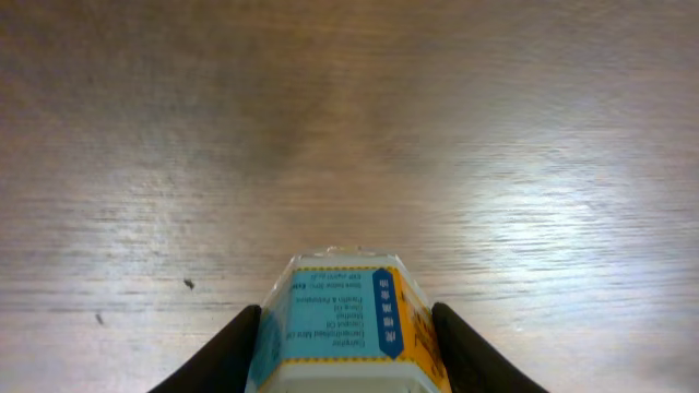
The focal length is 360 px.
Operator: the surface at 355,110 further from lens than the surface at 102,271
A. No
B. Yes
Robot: A
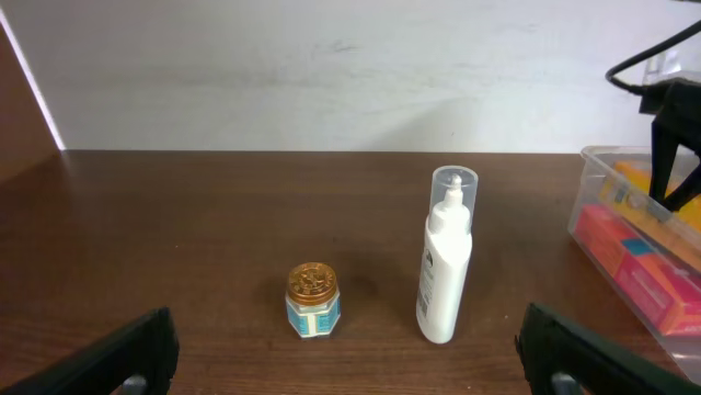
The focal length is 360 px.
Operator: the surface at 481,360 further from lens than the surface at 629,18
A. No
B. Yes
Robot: A
